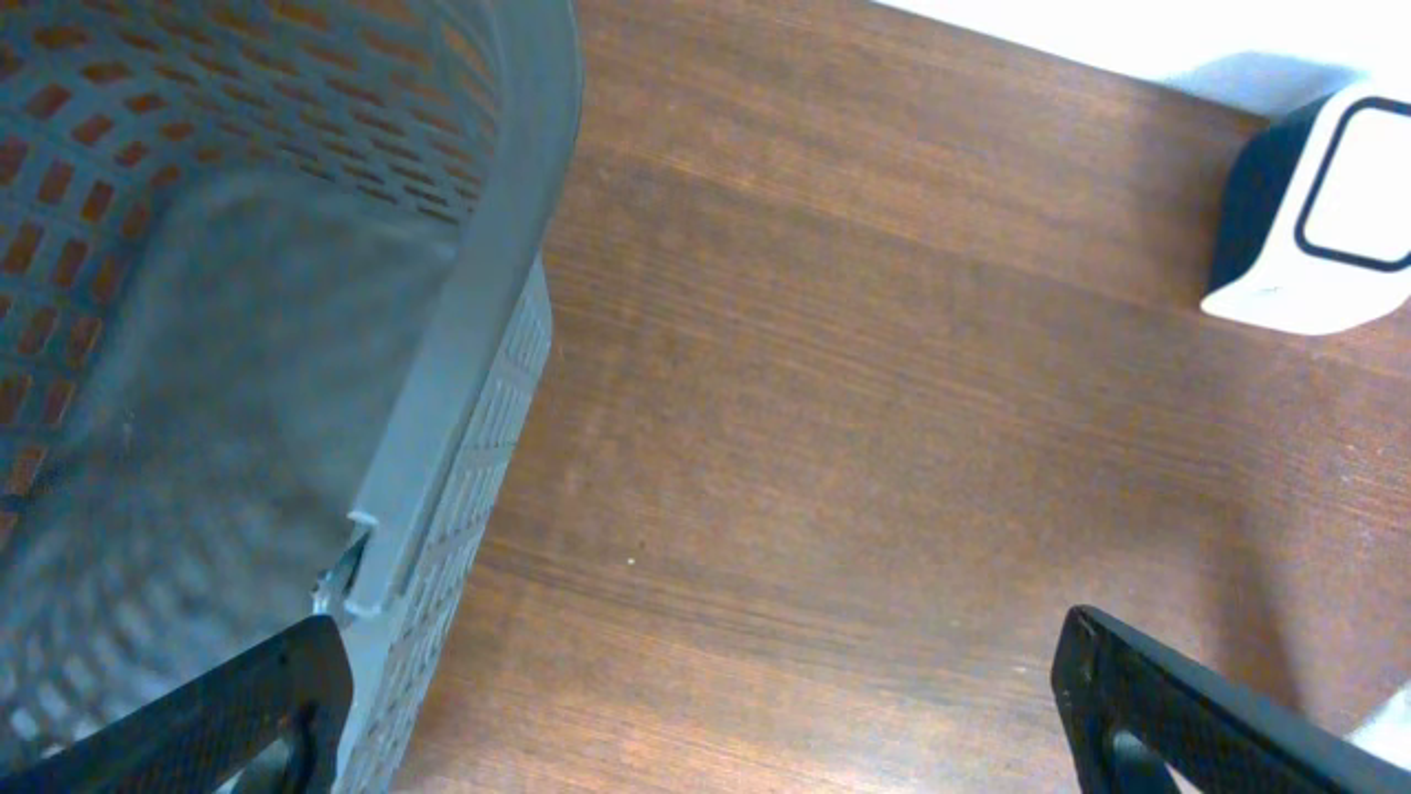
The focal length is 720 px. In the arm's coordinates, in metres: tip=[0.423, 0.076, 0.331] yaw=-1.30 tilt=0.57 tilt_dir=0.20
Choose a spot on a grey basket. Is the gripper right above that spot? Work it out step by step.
Grey basket: pixel (287, 157)
Spot straight below the gripper: (679, 517)
Error right in the image ≈ -0.219 m
Error up in the image ≈ 0.197 m
Image right, in the arm's axes = (cos(yaw), sin(yaw)) = (cos(-1.30), sin(-1.30)) = (0.267, -0.964)
Image up, in the arm's axes = (-sin(yaw), cos(yaw)) = (0.964, 0.267)
Move = error right × image right + error up × image up = -0.219 × (0.267, -0.964) + 0.197 × (0.964, 0.267) = (0.131, 0.264) m
Goal = tip + move = (0.423, 0.076) + (0.131, 0.264) = (0.554, 0.340) m
Distance to move = √(0.131² + 0.264²) = 0.295 m
Lined up (within 0.02 m)? 0.295 ≥ 0.02, so no
